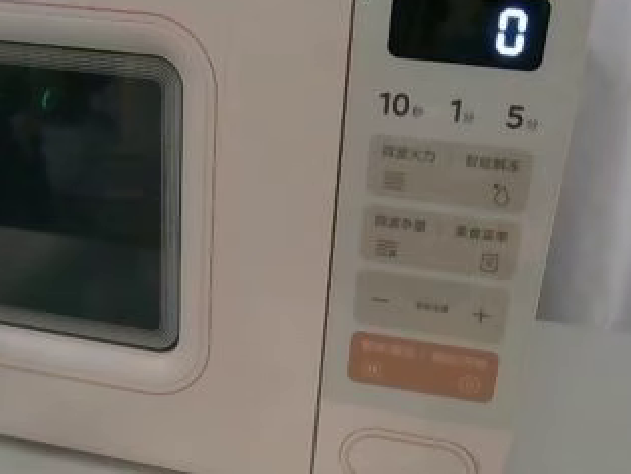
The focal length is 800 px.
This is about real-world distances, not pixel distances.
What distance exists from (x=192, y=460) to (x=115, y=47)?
0.597ft

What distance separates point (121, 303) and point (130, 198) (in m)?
0.05

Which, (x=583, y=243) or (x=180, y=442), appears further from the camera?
(x=583, y=243)

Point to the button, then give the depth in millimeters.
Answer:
(410,464), 330 millimeters

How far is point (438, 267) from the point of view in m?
0.30

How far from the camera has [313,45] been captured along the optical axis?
288 mm

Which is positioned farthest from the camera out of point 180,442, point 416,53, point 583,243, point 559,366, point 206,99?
point 583,243

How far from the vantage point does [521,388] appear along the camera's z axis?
0.31 m

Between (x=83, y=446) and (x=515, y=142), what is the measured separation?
0.781 feet

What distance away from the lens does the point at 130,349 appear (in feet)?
1.14

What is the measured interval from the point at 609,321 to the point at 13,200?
19.86 inches

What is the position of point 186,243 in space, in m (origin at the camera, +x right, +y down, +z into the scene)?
(-0.053, 0.003, 0.325)

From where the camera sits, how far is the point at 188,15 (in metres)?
0.29

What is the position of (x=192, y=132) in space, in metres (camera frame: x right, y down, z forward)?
(-0.048, -0.040, 0.309)

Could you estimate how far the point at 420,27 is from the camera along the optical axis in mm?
278

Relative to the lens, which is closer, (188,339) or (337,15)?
(337,15)

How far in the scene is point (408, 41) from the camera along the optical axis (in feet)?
0.92

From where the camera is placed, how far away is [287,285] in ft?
1.04
